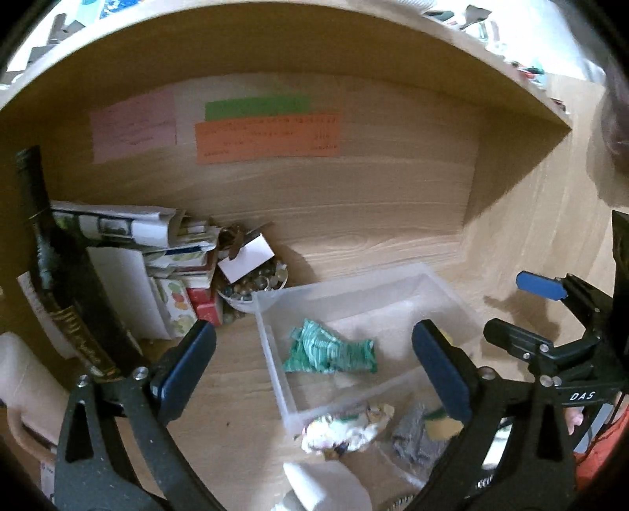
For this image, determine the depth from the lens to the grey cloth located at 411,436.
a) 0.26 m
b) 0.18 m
b
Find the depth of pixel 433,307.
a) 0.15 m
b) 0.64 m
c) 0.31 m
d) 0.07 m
c
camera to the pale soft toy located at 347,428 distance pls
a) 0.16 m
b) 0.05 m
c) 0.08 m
a
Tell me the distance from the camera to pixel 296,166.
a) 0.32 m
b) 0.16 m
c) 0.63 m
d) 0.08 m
a
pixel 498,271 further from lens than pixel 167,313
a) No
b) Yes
b
